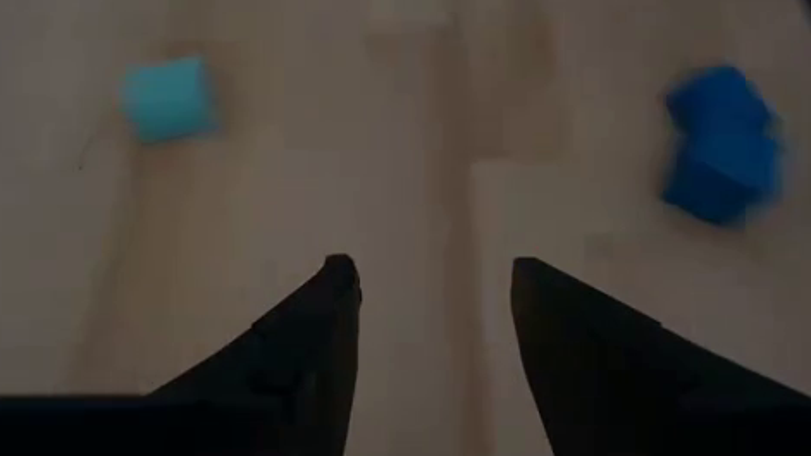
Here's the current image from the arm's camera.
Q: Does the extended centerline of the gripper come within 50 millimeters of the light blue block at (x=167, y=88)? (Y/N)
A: N
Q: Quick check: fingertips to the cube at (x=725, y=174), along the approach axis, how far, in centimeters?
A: I'd say 9.9 centimeters.
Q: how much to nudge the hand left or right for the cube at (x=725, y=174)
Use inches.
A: Around 4.5 inches right.
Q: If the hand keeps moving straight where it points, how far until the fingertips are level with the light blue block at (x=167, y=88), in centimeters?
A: Still 12.5 centimeters.
